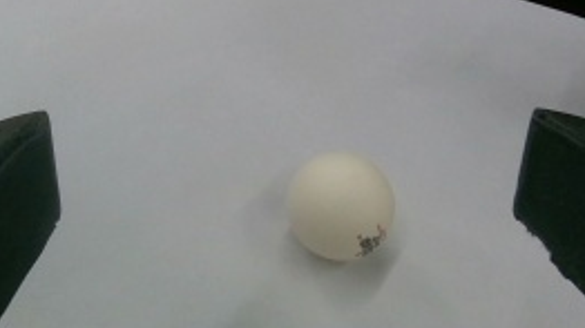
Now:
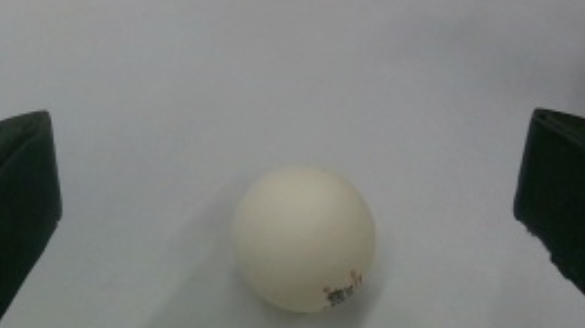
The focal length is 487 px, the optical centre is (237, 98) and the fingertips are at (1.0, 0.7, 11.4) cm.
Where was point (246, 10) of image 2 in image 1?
[282, 43]
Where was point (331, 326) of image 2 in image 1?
[360, 275]
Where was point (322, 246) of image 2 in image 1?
[356, 204]
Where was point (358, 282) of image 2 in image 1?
[383, 235]
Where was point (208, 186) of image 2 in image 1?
[260, 176]
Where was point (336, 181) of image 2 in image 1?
[365, 163]
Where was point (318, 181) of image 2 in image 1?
[351, 160]
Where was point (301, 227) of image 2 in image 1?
[340, 191]
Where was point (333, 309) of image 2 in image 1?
[363, 258]
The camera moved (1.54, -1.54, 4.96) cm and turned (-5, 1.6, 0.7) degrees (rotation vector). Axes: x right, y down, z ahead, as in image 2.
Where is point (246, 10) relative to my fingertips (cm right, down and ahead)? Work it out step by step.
Same point in image 1: (282, 43)
Lens distortion: small
Without the rotation = (282, 43) rotated by (5, -1.6, -0.7) degrees = (268, -1)
Shift in x = 268 - 246 = 22 px
Pixels from centre = 268 - 237 = 31 px
Depth = (focal length * move right - pixels from centre * move ahead) / shift = (487 * 1.54 - 31 * 4.96) / 22 = (749.98 - 153.76) / 22 = 596.22 / 22 = 27.1 cm
Right of the camera = (x - centre x) * depth / focal length = (246 - 237) * 27.1 / 487 = 0.5 cm
Down from the camera = (y - centre y) * depth / focal length = (10 - 98) * 27.1 / 487 = -4.9 cm
From the fingertips = (right, down, depth) - fingertips = (0.5, -4.9, 27.1) - (1.0, 0.7, 11.4) = (-0.5, -5.6, 15.7) cm
Between the fingers? no
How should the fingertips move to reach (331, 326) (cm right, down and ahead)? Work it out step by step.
Same point in image 1: (360, 275)
Lens distortion: small
Without the rotation = (360, 275) rotated by (5, -1.6, -0.7) degrees = (344, 226)
Shift in y = 226 - 326 = -100 px
Pixels from centre = 226 - 98 = 128 px
Depth = (focal length * move down - pixels from centre * move ahead) / shift = (487 * (-1.54) - 128 * 4.96) / (-100) = (-749.98 - 634.88) / (-100) = -1384.86 / (-100) = 13.8 cm
Right of the camera = (x - centre x) * depth / focal length = (331 - 237) * 13.8 / 487 = 2.7 cm
Down from the camera = (y - centre y) * depth / focal length = (326 - 98) * 13.8 / 487 = 6.5 cm
From the fingertips = (right, down, depth) - fingertips = (2.7, 6.5, 13.8) - (1.0, 0.7, 11.4) = (1.7, 5.8, 2.4) cm
Between the fingers? no
